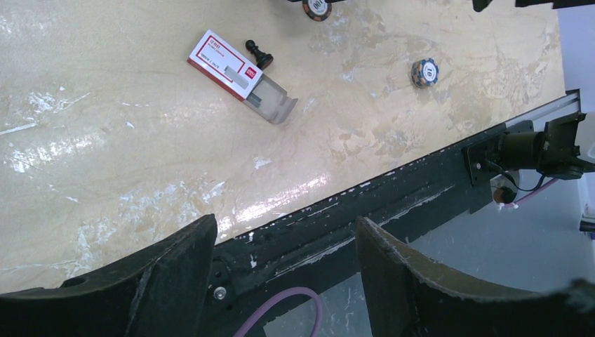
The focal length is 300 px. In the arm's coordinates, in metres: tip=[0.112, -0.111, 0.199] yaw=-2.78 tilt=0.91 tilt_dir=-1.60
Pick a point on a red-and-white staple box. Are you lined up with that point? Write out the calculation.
Red-and-white staple box: pixel (231, 63)
Going straight down, the gripper lands at: (214, 189)
Offset right in the picture ≈ 0.015 m
Offset up in the picture ≈ 0.130 m
Picture right, in the arm's axes = (cos(yaw), sin(yaw)) = (cos(-2.78), sin(-2.78)) = (-0.935, -0.354)
Picture up, in the arm's axes = (-sin(yaw), cos(yaw)) = (0.354, -0.935)
Move = offset right × picture right + offset up × picture up = 0.015 × (-0.935, -0.354) + 0.130 × (0.354, -0.935) = (0.032, -0.127) m
Target = tip + move = (0.112, -0.111) + (0.032, -0.127) = (0.144, -0.238) m
Distance to move = √(0.032² + (-0.127)²) = 0.131 m
Lined up (within 0.02 m)? 0.131 ≥ 0.02, so no
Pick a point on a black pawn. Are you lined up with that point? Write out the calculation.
Black pawn: pixel (258, 53)
Going straight down, the gripper lands at: (214, 189)
Offset right in the picture ≈ 0.044 m
Offset up in the picture ≈ 0.147 m
Picture right, in the arm's axes = (cos(yaw), sin(yaw)) = (cos(-2.78), sin(-2.78)) = (-0.935, -0.354)
Picture up, in the arm's axes = (-sin(yaw), cos(yaw)) = (0.354, -0.935)
Move = offset right × picture right + offset up × picture up = 0.044 × (-0.935, -0.354) + 0.147 × (0.354, -0.935) = (0.011, -0.153) m
Target = tip + move = (0.112, -0.111) + (0.011, -0.153) = (0.123, -0.264) m
Distance to move = √(0.011² + (-0.153)²) = 0.153 m
Lined up (within 0.02 m)? 0.153 ≥ 0.02, so no
